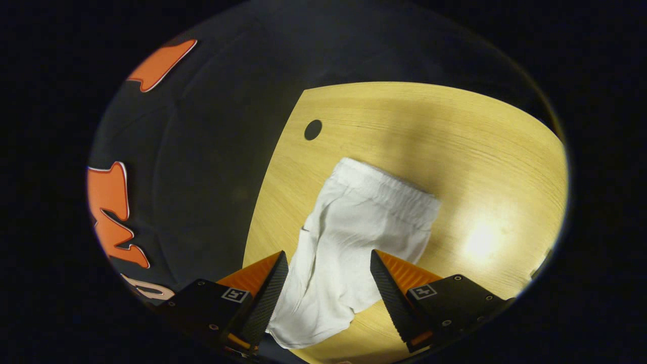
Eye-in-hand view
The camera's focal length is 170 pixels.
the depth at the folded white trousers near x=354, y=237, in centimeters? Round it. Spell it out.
twenty-one centimetres
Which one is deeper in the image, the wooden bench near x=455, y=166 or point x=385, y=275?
the wooden bench near x=455, y=166
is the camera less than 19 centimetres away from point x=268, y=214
no
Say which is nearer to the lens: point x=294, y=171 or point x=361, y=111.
point x=361, y=111
